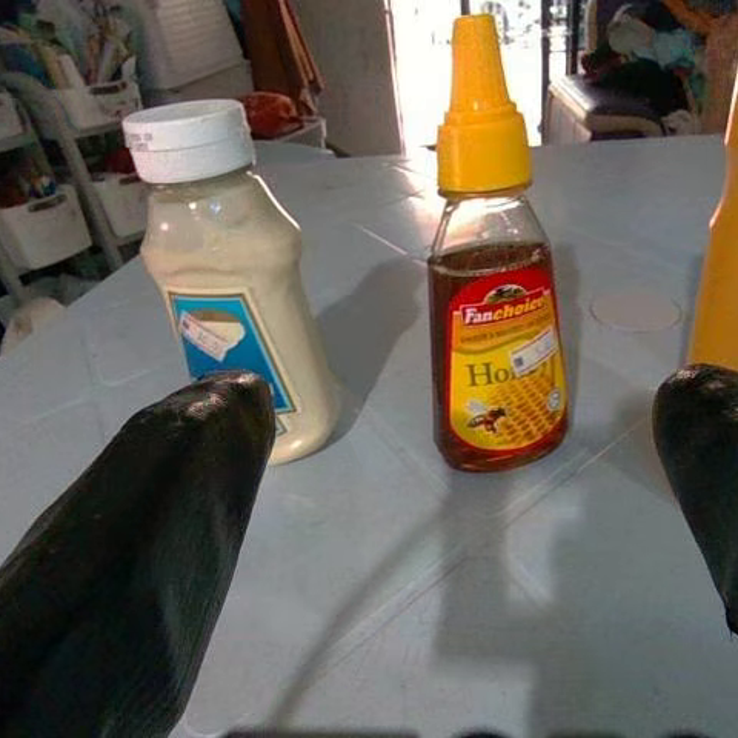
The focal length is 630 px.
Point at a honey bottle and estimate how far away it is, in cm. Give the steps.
Position in the image: (500, 346)
Edges: (432, 245), (547, 240)
Apparent span = √((547 − 432)² + (245 − 240)²) = 115 px
Real span ≈ 4.1 cm
Distance = focal length × real span ÷ apparent span = 630 × 4.1 ÷ 115 = 22.5 cm
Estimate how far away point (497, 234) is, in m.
0.214
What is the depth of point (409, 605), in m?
0.208
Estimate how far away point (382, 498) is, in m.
0.252
